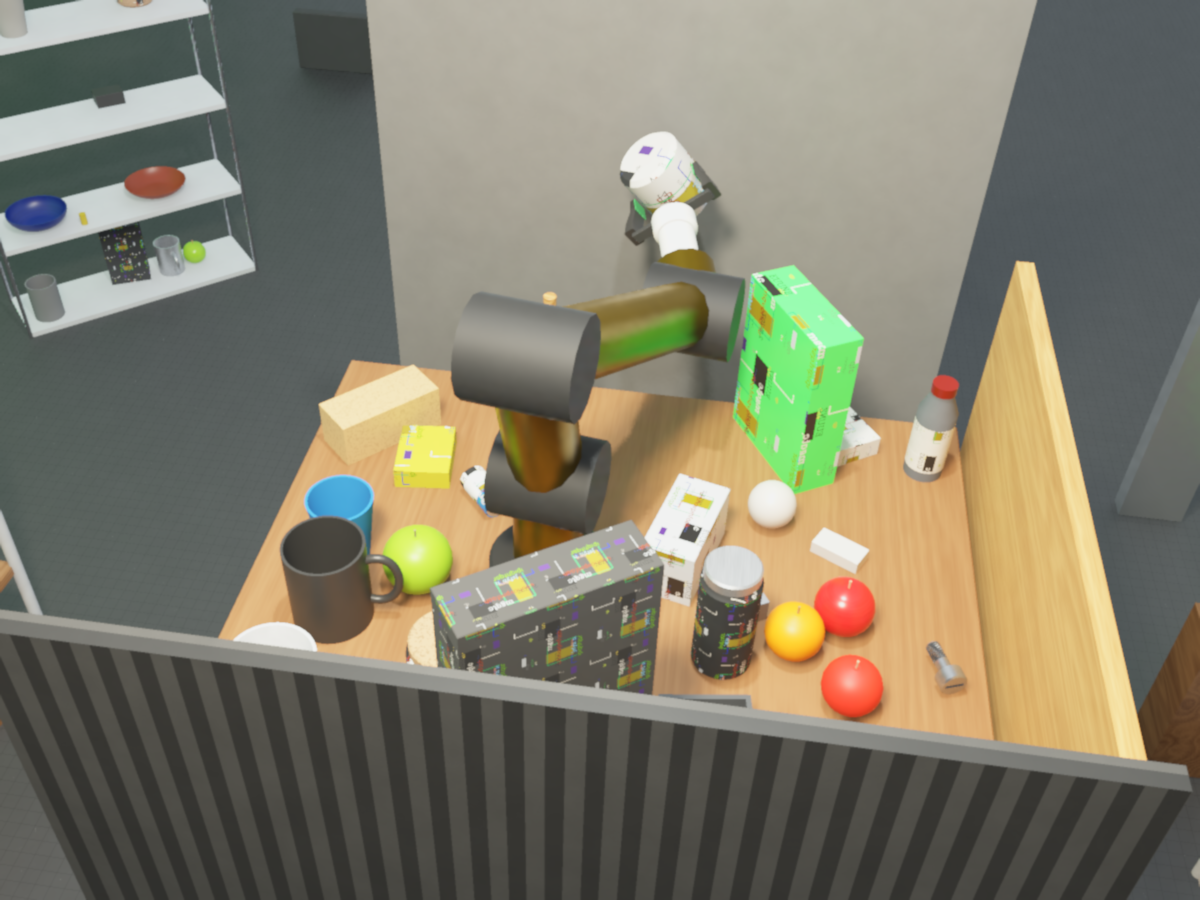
How far is the jar located at (727, 612) from me, looking through this camera? 1.23 meters
Depth of the box located at (688, 534) from the viewer? 1.36 meters
How far does the box located at (688, 534) sit from the jar located at (727, 612)? 0.15 meters
In the actual world, the spot at (737, 637) is how far from the spot at (498, 448)? 0.31 meters
When you look at this photo, can you tell me which of the two, the spot at (737, 637) or the spot at (255, 418), is positioned farther away from the camera that took it? the spot at (255, 418)
Find the distance between the spot at (498, 448) and the camera. 1.27 meters
Where along the depth axis is the spot at (796, 627), counting from the camera? 1.29 meters
What's nearer the camera in this picture, the spot at (86, 664) or the spot at (229, 245)? the spot at (86, 664)
